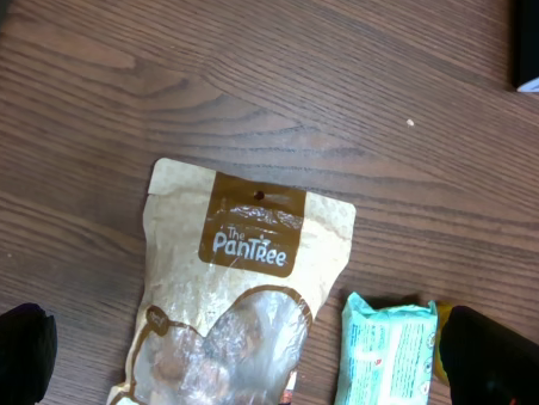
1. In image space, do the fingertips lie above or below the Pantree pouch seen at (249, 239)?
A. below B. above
A. below
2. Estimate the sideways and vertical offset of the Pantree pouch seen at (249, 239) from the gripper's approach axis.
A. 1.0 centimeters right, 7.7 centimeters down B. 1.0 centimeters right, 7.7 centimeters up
A. 1.0 centimeters right, 7.7 centimeters down
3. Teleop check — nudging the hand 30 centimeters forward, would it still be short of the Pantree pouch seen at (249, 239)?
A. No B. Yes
A. No
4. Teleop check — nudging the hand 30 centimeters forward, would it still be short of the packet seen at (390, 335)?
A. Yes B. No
B. No
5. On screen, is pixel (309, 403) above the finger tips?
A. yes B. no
B. no
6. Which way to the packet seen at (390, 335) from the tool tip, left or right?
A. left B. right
B. right
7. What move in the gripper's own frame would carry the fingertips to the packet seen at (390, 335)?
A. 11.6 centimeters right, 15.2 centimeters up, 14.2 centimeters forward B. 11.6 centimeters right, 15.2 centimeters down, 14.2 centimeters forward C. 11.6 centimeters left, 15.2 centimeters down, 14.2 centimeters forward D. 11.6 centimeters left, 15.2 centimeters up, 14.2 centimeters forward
B. 11.6 centimeters right, 15.2 centimeters down, 14.2 centimeters forward
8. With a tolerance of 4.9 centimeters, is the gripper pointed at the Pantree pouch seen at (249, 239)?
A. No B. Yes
A. No
